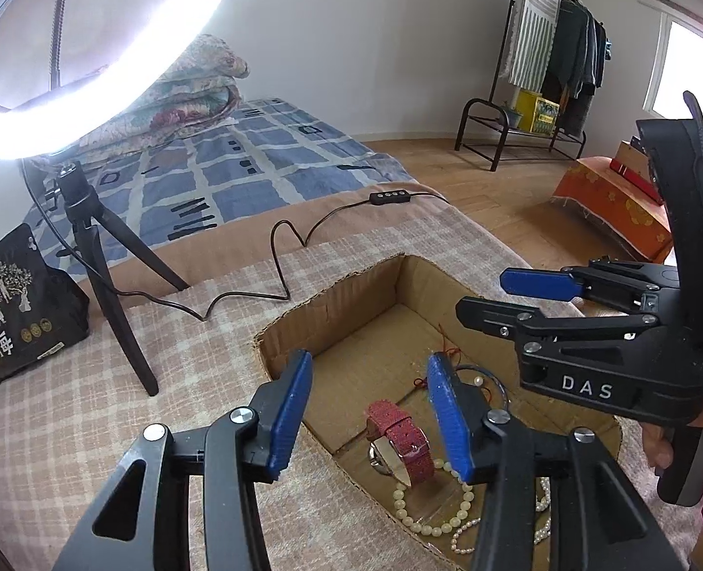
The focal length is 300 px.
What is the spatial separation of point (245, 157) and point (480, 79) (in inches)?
74.92

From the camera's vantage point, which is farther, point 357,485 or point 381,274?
point 381,274

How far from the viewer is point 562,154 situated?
2.238 m

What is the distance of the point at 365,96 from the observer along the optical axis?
1418 mm

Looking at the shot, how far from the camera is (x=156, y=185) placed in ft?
1.699

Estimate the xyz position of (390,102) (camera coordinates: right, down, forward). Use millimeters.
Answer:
(214, -1055, 1514)

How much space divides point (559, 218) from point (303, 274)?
4.659 feet

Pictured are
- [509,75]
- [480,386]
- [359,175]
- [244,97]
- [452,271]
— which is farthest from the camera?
[509,75]

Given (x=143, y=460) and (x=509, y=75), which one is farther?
(x=509, y=75)

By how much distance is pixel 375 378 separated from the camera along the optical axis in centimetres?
24.6

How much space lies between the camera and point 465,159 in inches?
62.27

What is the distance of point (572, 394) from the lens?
81mm

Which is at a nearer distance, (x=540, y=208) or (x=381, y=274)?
(x=381, y=274)

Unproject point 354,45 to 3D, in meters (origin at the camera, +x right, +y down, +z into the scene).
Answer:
(-0.005, -1.199, 1.171)

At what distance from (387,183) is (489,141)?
1932mm

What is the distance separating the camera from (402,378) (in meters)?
0.247

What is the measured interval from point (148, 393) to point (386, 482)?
21.4 centimetres

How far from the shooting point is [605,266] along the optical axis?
14.0cm

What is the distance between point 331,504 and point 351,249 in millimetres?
280

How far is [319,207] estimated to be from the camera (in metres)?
0.437

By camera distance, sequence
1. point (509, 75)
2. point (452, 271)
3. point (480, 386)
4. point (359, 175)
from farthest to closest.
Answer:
point (509, 75) > point (359, 175) > point (452, 271) > point (480, 386)

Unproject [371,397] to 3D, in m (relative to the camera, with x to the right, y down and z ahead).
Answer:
(0.015, 0.091, 0.234)

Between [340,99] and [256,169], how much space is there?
1.092m
